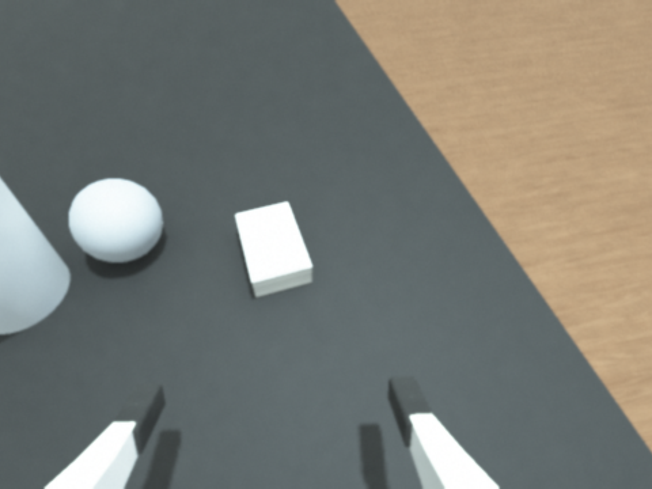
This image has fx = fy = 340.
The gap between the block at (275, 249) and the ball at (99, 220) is 2 inches.
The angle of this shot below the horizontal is 53 degrees.
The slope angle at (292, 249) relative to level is 0 degrees.
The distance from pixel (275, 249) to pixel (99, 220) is 4 inches.
